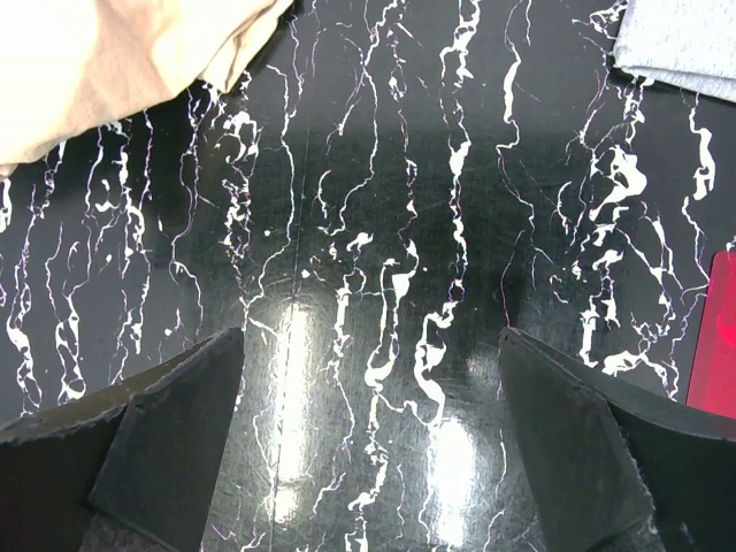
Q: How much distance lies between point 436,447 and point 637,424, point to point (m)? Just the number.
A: 0.30
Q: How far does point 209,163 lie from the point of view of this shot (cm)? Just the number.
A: 39
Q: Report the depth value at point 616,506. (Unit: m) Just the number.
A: 0.08
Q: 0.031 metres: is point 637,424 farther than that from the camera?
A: Yep
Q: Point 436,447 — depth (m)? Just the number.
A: 0.35
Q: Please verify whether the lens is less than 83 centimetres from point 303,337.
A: Yep
